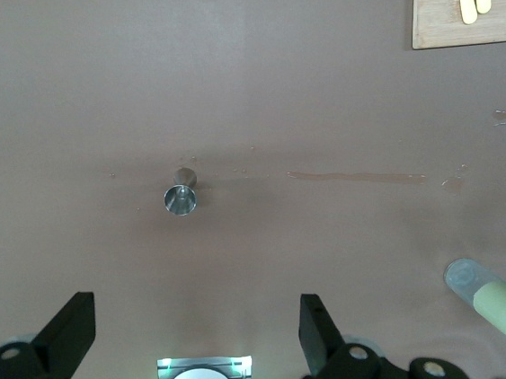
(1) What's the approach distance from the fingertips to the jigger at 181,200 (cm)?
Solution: 38.0 centimeters or so.
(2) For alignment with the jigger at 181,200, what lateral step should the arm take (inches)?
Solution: Around 2.1 inches to the left.
